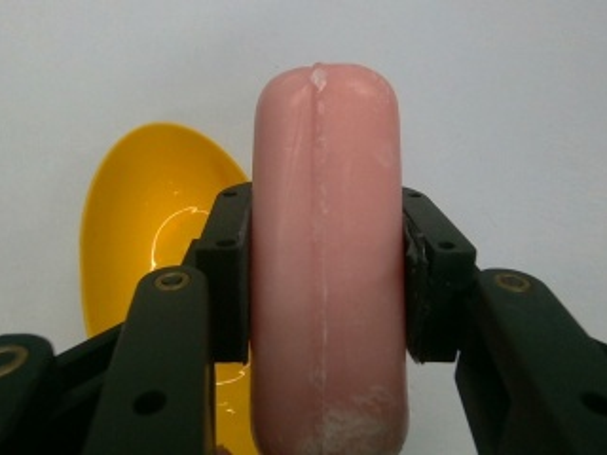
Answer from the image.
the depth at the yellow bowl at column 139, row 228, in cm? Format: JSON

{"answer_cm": 16.8}

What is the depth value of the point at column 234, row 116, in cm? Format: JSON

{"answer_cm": 22.1}

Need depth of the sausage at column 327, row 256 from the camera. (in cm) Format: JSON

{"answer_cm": 6.8}

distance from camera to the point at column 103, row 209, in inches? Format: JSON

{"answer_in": 6.0}

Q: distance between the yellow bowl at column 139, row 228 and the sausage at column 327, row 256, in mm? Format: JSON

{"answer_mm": 123}

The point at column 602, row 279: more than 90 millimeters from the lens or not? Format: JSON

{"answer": true}

